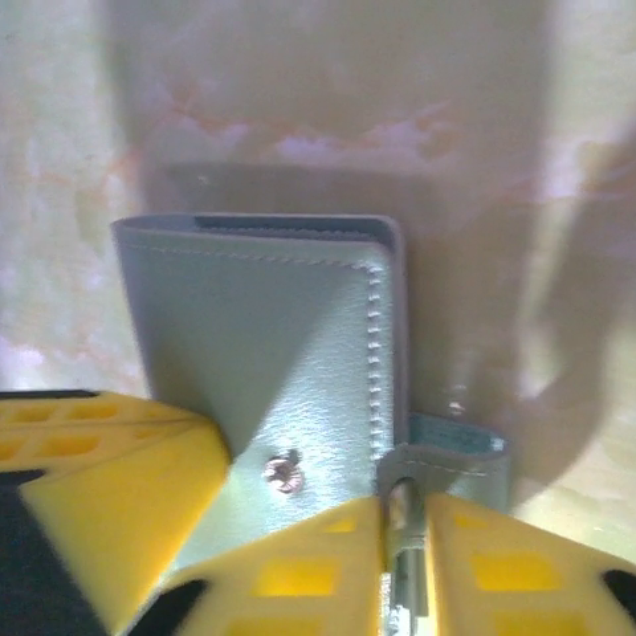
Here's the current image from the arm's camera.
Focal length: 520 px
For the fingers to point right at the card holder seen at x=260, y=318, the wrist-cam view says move up.
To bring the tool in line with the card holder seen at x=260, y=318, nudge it left.
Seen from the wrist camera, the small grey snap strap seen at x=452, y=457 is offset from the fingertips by 9 millimetres right.
